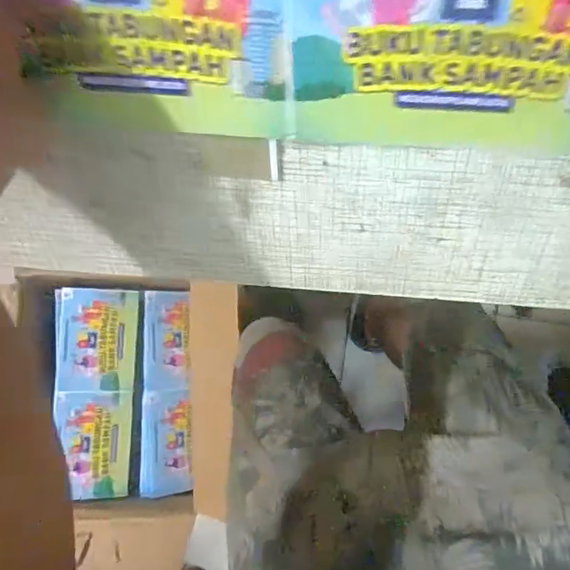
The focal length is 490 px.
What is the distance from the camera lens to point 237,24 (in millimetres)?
223

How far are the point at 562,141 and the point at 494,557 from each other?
313 mm

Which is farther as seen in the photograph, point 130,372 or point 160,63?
point 130,372

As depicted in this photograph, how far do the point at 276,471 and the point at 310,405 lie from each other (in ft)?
0.252

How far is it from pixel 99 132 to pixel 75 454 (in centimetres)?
61.7

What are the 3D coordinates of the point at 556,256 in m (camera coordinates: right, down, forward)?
(0.159, -0.016, 0.273)

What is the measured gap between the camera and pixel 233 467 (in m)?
0.485

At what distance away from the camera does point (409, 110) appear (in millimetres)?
233

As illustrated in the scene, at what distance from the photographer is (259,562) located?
413mm

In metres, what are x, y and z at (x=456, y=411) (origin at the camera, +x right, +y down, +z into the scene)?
(0.164, 0.121, 0.450)

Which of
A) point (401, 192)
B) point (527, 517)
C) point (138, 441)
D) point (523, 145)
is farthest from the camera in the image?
point (138, 441)

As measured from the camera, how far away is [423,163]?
251mm

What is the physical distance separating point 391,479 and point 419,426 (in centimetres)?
6.2

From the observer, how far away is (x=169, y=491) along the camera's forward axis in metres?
0.747

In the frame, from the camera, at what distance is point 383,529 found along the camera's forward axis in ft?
1.336

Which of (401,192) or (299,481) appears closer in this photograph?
(401,192)

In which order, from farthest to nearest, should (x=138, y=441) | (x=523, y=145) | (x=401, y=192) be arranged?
(x=138, y=441)
(x=401, y=192)
(x=523, y=145)

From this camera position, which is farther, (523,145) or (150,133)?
(150,133)

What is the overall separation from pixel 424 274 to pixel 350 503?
0.798ft

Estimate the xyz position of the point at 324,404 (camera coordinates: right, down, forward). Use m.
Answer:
(0.041, 0.123, 0.496)

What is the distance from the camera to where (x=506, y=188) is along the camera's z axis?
25.2cm

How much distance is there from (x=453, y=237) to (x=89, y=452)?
666 millimetres

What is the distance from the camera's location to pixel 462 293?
300 mm
